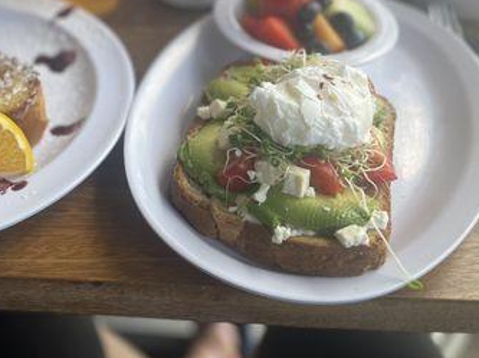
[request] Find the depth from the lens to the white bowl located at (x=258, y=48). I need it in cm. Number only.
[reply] 60.0
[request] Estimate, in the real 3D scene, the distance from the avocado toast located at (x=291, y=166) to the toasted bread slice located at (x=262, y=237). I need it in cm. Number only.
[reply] 3.9
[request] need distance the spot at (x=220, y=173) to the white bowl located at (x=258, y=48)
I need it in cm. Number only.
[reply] 11.5
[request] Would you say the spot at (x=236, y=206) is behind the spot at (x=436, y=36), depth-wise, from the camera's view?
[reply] No.
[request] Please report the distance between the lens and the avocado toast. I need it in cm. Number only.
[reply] 49.7
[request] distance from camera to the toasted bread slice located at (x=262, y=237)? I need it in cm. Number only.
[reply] 49.3
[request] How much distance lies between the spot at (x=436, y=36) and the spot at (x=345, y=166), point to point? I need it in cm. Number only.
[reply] 17.2
